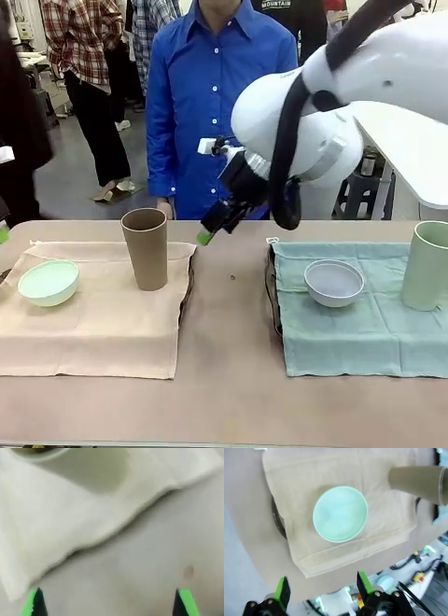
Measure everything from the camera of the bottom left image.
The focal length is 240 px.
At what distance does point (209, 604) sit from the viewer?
10.44 inches

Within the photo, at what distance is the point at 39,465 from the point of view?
0.173 m

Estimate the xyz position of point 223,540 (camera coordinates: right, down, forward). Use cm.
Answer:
(13.7, 1.0, 26.8)

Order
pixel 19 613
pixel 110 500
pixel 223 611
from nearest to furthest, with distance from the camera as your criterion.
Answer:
pixel 223 611 < pixel 110 500 < pixel 19 613

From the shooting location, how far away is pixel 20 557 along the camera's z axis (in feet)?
1.071

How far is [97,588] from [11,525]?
0.549 feet

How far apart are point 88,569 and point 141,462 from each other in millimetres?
160

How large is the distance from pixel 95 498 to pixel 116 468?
0.070m

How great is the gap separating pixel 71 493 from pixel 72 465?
14.6 cm

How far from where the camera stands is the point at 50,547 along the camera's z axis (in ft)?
1.061

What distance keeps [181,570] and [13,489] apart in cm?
28.4

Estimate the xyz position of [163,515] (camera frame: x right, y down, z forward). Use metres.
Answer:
(0.065, -0.021, 0.292)

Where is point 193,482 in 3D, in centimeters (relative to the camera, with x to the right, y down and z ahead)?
(10.5, -6.4, 28.5)

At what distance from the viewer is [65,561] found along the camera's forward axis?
326mm

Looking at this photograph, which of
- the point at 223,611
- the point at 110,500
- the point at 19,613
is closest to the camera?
the point at 223,611

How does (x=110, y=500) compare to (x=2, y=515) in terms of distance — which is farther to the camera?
(x=2, y=515)

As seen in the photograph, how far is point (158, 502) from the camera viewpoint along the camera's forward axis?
11.66 inches

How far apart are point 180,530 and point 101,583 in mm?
124

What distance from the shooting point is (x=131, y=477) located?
0.303 m

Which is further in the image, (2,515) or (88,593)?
(2,515)

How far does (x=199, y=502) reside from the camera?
0.281 metres

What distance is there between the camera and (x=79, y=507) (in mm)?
320

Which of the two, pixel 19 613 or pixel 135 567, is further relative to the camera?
pixel 19 613
